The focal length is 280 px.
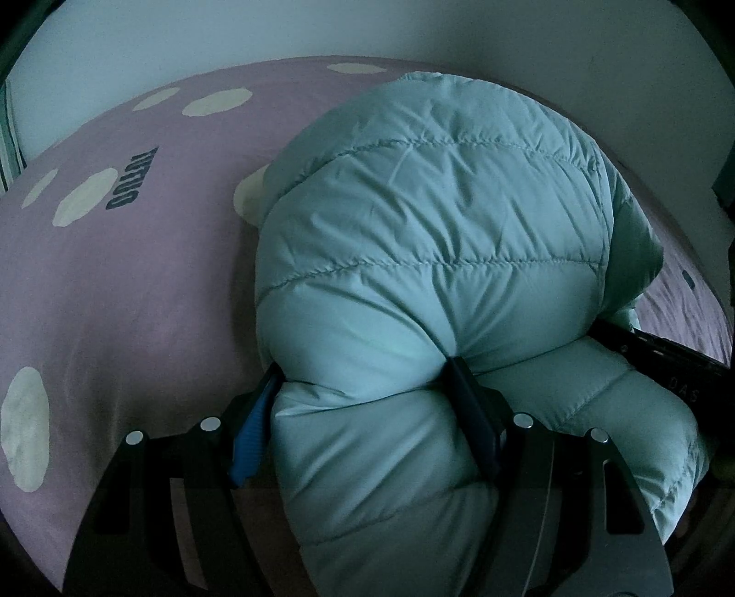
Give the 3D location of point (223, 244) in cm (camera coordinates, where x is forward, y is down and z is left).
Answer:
(15.0, -3.5, 8.7)

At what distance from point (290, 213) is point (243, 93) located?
0.331 meters

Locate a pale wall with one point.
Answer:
[367,27]

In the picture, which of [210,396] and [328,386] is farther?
[210,396]

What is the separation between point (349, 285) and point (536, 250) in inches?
2.86

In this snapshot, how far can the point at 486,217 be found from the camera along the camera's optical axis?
0.088m

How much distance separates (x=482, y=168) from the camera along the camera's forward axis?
8.8cm

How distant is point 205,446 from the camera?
0.201 ft

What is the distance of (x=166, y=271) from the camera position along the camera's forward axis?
0.440 ft

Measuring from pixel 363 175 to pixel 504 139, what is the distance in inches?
2.39

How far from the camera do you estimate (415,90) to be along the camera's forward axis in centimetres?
9.6

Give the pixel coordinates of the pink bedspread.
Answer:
(115,299)

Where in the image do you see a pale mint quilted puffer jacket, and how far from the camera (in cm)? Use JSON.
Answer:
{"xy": [432, 256], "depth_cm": 8.9}

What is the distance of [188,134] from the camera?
21.4 cm

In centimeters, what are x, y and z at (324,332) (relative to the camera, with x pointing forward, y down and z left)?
(8.7, 0.9, 1.4)

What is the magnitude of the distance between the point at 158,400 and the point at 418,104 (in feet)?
0.567

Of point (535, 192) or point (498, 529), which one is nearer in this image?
point (498, 529)

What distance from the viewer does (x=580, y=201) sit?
0.099m

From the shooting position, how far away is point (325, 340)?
8.7 cm

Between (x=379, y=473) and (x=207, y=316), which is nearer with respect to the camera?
(x=379, y=473)
